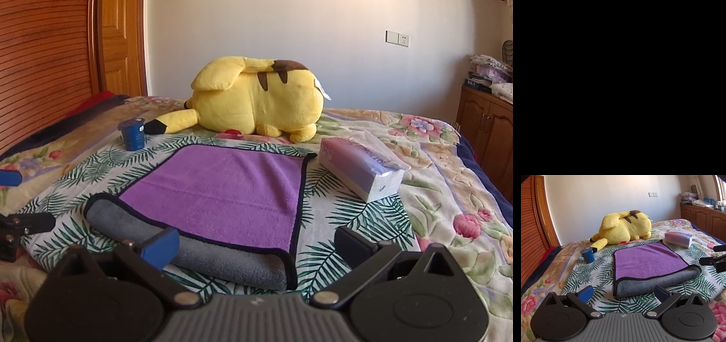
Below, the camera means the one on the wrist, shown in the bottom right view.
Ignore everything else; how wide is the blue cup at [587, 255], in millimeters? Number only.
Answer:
56
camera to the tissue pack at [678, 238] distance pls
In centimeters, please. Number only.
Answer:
43.9
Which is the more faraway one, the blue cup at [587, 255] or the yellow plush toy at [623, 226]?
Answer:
yellow plush toy
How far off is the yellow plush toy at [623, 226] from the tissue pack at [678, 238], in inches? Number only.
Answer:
14.3
